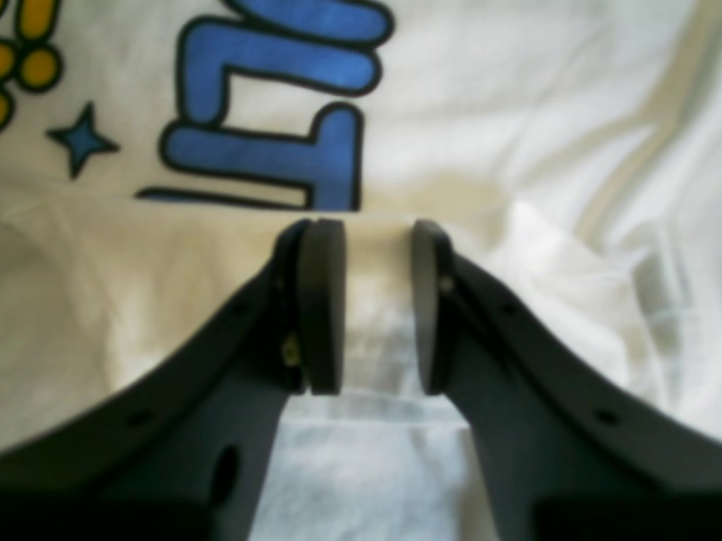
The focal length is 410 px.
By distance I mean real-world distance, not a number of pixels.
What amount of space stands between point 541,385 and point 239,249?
8.8cm

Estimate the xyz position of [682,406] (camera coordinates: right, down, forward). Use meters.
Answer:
(0.103, 0.044, 0.127)

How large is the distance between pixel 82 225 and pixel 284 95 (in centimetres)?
7.7

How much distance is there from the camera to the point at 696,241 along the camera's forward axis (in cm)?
13.2

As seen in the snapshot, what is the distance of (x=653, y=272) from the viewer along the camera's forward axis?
0.128 meters

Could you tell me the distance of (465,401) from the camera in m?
0.087

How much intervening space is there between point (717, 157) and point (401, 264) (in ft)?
0.382

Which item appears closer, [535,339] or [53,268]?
[535,339]

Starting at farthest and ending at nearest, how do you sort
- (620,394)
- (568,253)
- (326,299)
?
(568,253) → (326,299) → (620,394)

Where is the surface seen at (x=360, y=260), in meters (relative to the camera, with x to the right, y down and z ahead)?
(0.000, -0.003, 0.117)

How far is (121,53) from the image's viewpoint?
15.0 cm

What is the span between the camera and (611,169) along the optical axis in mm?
136

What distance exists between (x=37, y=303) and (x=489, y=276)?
149 millimetres

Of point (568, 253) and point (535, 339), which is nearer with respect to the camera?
point (535, 339)

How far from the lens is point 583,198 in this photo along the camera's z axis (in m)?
0.136

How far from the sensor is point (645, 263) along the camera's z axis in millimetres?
129

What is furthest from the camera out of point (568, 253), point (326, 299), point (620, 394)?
point (568, 253)

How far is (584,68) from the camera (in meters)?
0.140

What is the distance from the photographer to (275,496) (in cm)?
13.4

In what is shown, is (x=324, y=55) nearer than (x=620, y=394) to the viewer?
No

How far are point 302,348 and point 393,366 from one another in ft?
0.122

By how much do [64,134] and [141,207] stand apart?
5.3 centimetres

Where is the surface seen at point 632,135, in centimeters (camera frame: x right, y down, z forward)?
(9.3, -4.6, 13.6)
